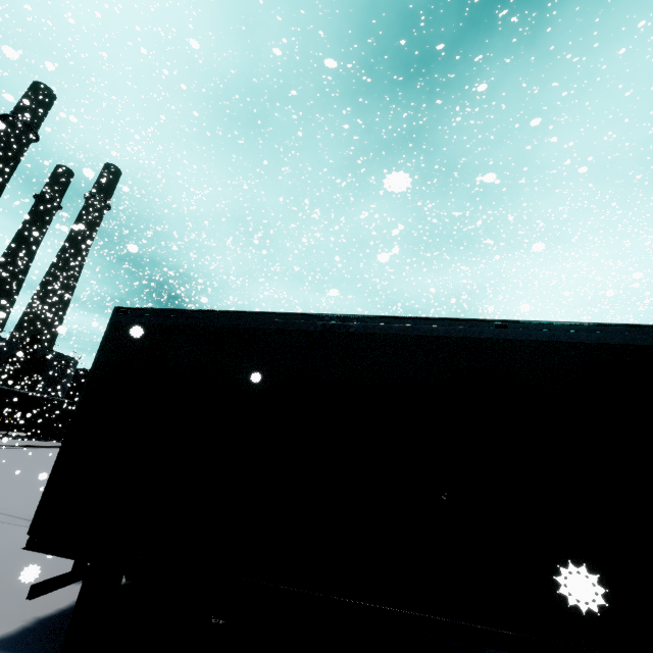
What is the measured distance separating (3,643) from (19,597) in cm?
119

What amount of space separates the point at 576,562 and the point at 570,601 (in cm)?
203

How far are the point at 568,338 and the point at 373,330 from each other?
2.01m

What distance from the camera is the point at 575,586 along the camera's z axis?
4.24 ft

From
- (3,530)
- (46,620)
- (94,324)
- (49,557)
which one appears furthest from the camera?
(94,324)

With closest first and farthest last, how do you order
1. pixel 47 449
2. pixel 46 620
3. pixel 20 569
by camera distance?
pixel 46 620 → pixel 20 569 → pixel 47 449

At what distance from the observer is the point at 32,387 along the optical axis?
49844 mm

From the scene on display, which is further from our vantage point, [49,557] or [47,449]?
[47,449]

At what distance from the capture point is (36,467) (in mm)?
18000

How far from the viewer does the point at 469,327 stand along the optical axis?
12.0 feet

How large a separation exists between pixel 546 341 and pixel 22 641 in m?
6.24

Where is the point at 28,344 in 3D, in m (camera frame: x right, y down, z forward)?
(-44.59, 2.67, 48.78)

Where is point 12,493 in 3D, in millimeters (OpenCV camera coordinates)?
(-10698, 5688, 11133)

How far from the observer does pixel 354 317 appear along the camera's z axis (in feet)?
12.9

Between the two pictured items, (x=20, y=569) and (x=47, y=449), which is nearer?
(x=20, y=569)

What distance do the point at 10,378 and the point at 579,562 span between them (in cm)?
6504

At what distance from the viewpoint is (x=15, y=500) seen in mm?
10227

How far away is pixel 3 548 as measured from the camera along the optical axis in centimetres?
567

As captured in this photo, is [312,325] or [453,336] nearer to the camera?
[453,336]

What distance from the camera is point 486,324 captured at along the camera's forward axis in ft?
11.9

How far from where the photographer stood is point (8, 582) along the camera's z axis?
4.54 meters

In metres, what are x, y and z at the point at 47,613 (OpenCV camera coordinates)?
(-3.33, 3.42, 3.89)

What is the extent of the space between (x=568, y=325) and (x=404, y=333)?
1721mm
